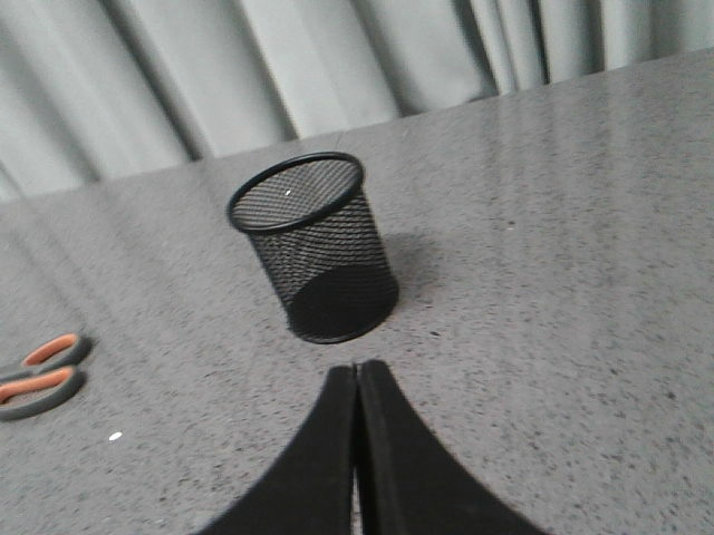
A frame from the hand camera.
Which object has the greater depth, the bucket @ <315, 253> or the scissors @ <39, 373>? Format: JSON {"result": "scissors"}
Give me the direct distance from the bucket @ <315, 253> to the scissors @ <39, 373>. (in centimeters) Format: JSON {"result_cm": 24.6}
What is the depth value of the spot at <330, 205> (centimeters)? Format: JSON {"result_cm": 30.3}
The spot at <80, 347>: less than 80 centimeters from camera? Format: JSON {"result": true}
